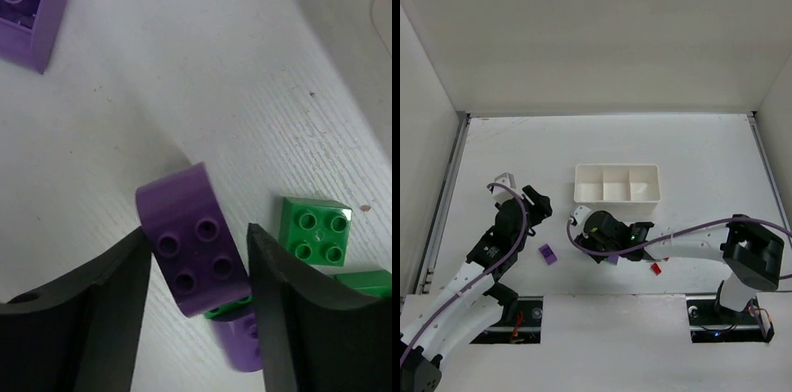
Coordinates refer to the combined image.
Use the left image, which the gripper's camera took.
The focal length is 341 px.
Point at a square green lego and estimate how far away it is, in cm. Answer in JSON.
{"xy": [316, 231], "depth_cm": 17.3}
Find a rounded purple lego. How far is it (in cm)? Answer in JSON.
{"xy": [191, 247], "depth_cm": 13.1}
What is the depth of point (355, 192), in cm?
18.9
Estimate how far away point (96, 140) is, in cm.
18.2
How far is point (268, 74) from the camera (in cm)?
17.9
